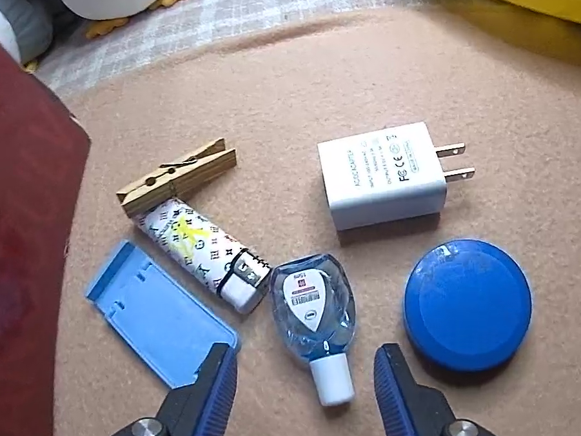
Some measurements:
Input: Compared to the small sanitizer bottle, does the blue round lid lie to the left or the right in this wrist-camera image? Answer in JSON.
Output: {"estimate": "right"}
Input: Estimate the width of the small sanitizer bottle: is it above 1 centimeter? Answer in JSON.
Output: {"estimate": true}
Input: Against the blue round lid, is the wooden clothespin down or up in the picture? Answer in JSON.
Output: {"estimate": "up"}
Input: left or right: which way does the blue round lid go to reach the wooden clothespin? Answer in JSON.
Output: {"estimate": "left"}
